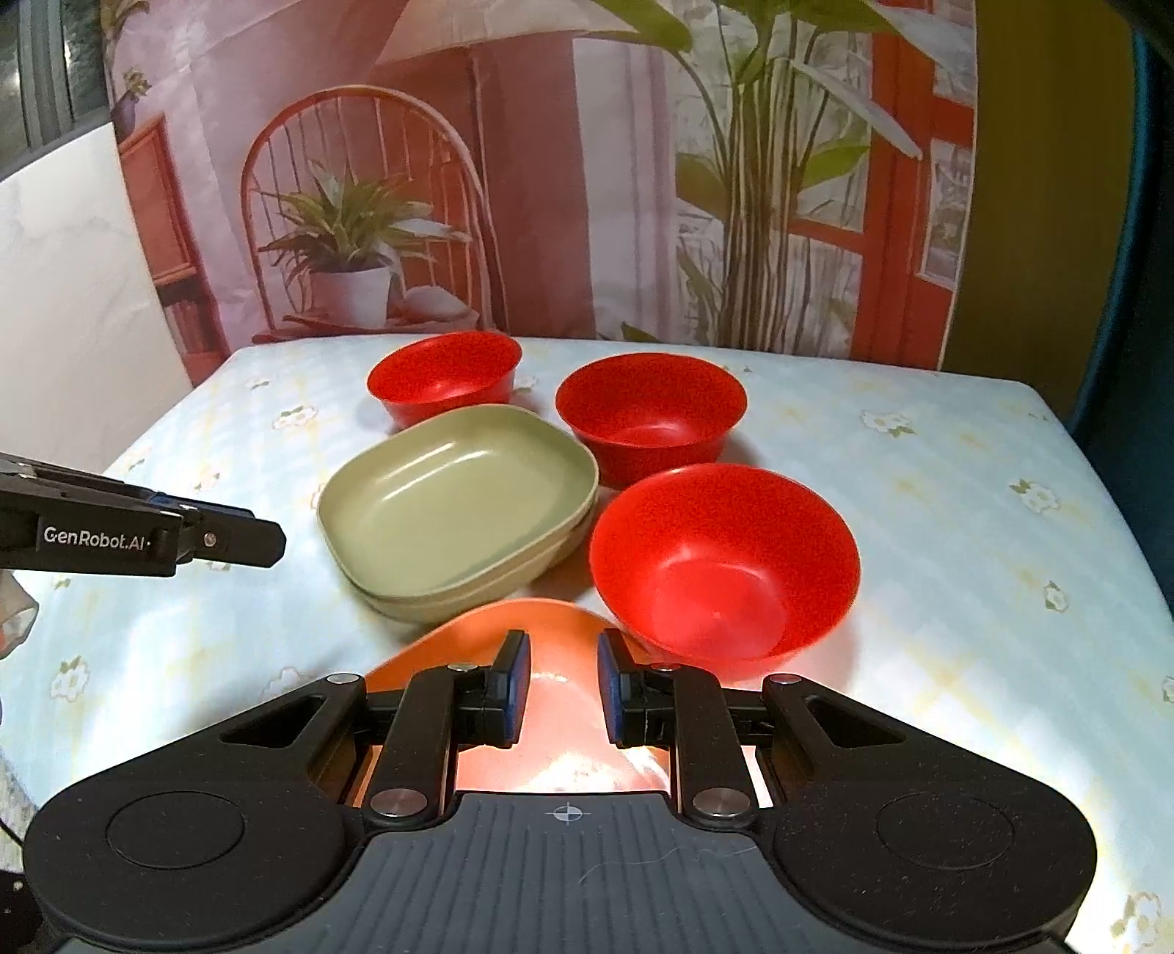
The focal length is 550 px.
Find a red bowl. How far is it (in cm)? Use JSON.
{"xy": [425, 379], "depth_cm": 43.7}
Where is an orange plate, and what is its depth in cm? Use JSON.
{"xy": [564, 750], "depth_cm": 21.0}
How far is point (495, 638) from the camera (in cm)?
23.7
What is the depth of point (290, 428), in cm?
45.1
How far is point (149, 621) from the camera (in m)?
0.288
